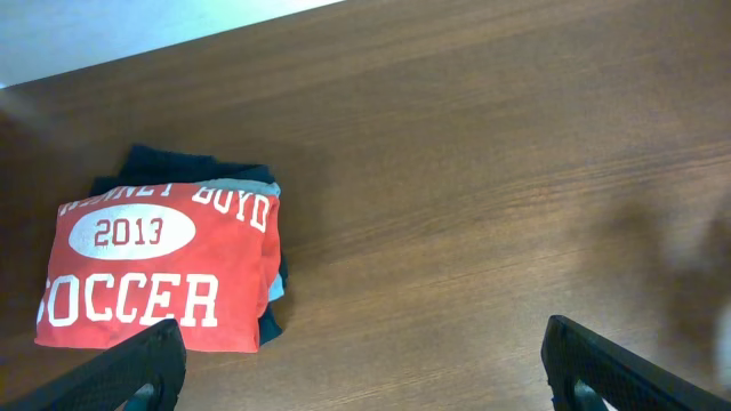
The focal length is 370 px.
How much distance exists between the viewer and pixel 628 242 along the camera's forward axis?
0.462 m

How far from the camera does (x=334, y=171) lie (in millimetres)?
526

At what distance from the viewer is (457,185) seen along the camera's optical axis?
50.4cm

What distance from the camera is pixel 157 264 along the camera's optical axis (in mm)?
381

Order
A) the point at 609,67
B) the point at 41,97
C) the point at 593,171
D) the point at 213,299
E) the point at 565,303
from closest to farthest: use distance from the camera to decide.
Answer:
1. the point at 213,299
2. the point at 565,303
3. the point at 593,171
4. the point at 609,67
5. the point at 41,97

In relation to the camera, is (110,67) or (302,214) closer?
(302,214)

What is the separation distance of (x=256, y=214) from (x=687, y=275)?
0.515m

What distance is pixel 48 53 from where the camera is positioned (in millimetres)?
588

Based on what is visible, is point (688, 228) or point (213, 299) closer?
point (213, 299)

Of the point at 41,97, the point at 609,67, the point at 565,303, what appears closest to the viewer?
the point at 565,303

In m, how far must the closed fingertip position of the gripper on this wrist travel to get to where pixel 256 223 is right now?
0.329

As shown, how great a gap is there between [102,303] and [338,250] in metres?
0.263

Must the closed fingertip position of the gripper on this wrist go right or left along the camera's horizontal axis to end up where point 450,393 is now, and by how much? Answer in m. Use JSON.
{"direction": "right", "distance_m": 0.098}

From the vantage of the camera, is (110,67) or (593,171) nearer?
(593,171)

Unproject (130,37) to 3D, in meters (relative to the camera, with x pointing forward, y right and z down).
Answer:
(0.592, -0.381, -0.273)

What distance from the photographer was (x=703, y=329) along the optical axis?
0.426 meters

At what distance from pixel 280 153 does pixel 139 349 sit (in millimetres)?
484

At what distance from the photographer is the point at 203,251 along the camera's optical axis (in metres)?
0.384

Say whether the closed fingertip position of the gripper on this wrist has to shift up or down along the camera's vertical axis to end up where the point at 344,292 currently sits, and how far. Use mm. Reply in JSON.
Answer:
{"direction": "down", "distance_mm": 77}

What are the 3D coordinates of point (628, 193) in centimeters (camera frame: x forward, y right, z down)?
(47.9, 34.1, -1.7)

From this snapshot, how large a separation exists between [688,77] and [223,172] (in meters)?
0.673

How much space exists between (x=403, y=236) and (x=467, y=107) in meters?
0.213

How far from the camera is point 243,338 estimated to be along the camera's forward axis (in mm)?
380

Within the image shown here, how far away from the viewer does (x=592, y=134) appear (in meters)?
0.508

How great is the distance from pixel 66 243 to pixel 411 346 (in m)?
0.404

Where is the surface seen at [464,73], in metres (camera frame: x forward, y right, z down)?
(0.554, 0.145, -0.199)

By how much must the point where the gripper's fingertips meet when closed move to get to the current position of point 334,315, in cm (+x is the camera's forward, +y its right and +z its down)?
(37.3, -4.1, 10.4)
